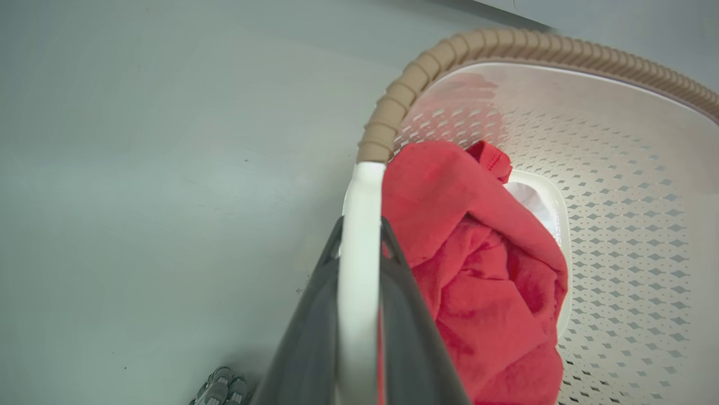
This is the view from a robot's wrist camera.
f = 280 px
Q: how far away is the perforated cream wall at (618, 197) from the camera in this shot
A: The photo places the perforated cream wall at (618, 197) at a depth of 23.2 cm.
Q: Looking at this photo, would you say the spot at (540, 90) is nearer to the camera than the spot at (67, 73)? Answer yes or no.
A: Yes.
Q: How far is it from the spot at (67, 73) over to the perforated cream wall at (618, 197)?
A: The real-world distance between the spot at (67, 73) and the perforated cream wall at (618, 197) is approximately 58.8 cm.
